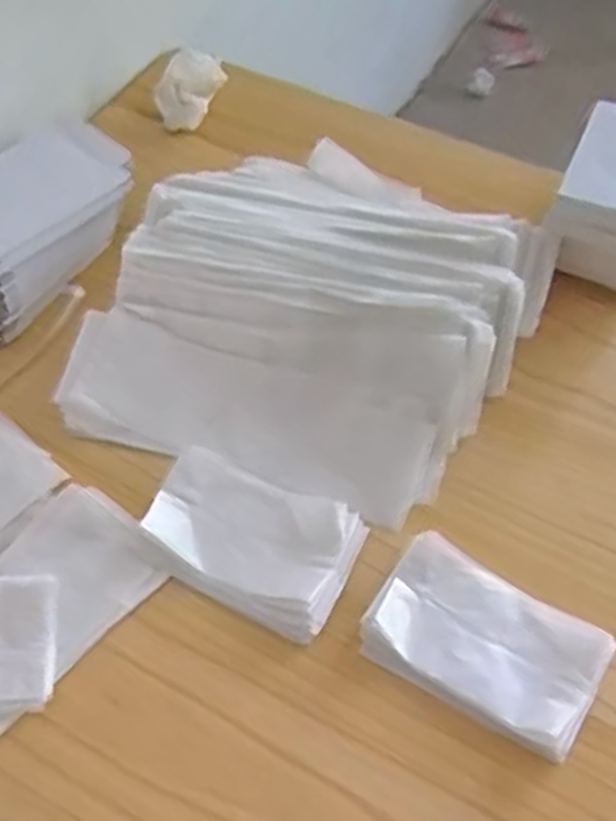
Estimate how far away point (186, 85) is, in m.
0.82
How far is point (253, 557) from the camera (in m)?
0.57
